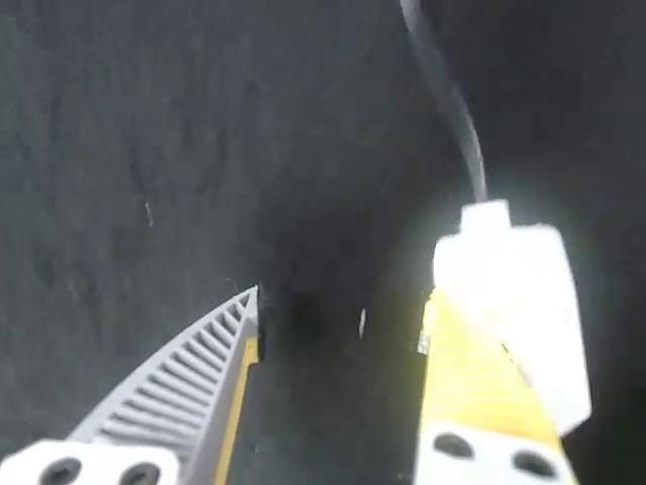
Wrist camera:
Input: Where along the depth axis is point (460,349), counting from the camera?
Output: approx. 100 mm
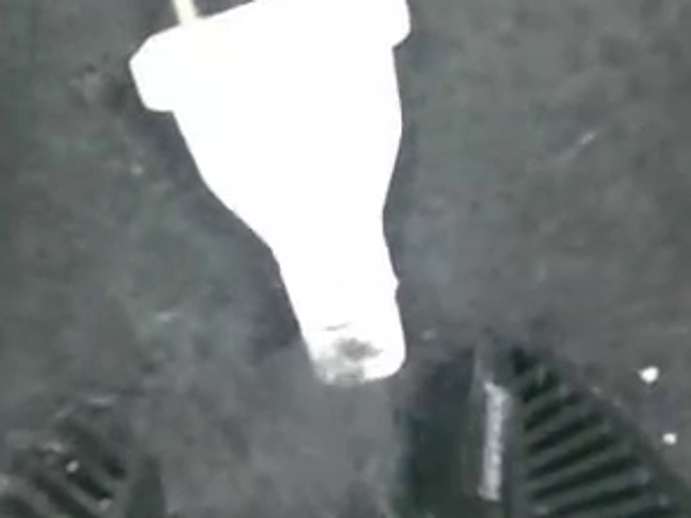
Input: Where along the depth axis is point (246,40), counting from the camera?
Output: approx. 97 mm
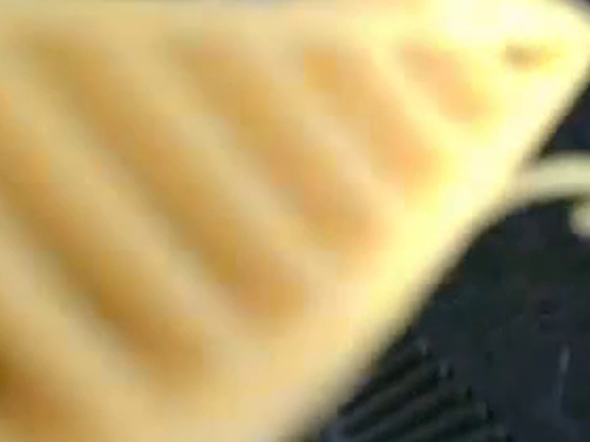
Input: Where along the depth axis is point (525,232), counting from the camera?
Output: approx. 123 mm
